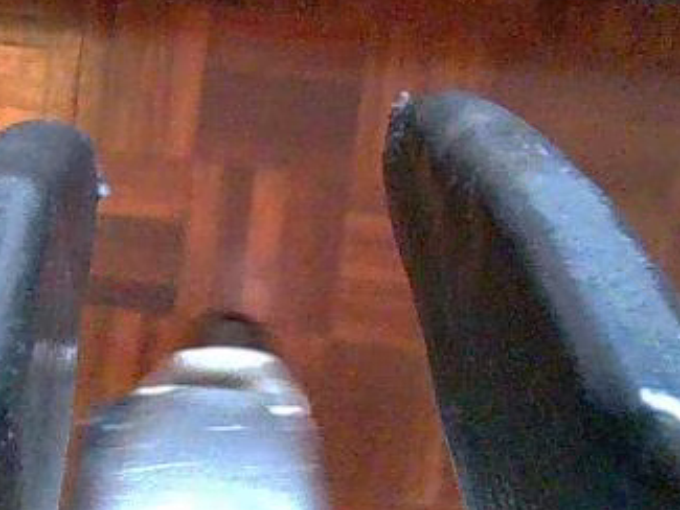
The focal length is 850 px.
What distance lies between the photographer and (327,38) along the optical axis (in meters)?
0.688

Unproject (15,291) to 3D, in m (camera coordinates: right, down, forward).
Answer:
(-0.024, 0.003, 0.059)

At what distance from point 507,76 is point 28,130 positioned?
0.668m

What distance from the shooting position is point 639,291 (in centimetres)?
6.5

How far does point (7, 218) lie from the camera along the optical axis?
0.212 ft

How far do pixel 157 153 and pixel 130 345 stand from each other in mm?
163

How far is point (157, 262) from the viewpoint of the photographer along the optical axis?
27.01 inches

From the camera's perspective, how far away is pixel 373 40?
27.29 inches

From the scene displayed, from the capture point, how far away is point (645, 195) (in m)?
0.742

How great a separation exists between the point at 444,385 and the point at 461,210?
19 millimetres

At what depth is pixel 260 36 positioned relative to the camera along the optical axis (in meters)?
0.681

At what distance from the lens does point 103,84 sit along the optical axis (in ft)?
2.193

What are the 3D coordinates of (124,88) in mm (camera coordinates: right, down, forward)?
(-181, -138, 671)

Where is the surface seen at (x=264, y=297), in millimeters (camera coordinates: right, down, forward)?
(-66, 36, 699)

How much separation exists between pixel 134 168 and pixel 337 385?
0.816 ft

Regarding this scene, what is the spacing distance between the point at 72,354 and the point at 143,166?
2.036ft

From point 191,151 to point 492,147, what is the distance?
0.624 meters

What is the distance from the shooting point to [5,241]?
62 millimetres
